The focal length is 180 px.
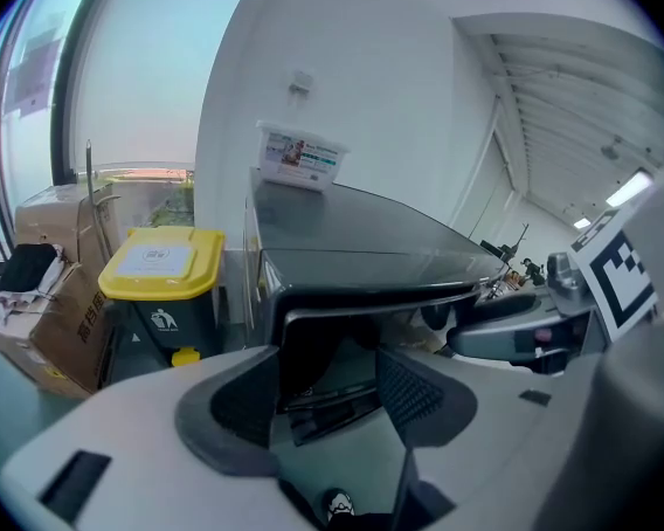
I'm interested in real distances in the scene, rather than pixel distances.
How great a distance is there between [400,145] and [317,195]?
3.378 feet

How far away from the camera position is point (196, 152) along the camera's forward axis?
1.676ft

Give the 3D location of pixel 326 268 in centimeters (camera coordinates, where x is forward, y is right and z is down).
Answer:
(9.7, -0.3, 0.2)

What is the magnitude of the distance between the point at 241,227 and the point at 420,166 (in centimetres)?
127.1

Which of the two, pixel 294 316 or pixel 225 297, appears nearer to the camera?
pixel 294 316

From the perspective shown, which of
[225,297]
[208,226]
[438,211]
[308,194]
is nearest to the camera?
[308,194]

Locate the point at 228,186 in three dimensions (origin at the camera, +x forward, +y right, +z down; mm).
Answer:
(654, -448, -342)

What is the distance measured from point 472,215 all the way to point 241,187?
3.39m

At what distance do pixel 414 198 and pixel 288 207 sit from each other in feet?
4.67

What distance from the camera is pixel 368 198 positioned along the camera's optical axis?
17.44 inches

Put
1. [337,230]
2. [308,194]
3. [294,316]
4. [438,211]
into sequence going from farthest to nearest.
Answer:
[438,211]
[308,194]
[337,230]
[294,316]

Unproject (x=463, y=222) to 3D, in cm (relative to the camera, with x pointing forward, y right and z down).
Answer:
(244.5, 214.0, -68.2)

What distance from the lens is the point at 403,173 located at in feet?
3.58

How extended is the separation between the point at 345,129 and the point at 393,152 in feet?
1.23

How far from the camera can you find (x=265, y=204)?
0.454 feet

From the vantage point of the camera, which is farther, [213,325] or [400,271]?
[213,325]

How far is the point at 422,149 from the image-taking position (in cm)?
103.4

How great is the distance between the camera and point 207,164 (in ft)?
1.83

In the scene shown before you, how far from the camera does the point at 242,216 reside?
766 mm

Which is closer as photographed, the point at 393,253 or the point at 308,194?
the point at 393,253

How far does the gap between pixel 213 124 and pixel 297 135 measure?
22.96 inches

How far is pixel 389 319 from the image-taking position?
98mm

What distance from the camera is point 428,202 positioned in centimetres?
141.0
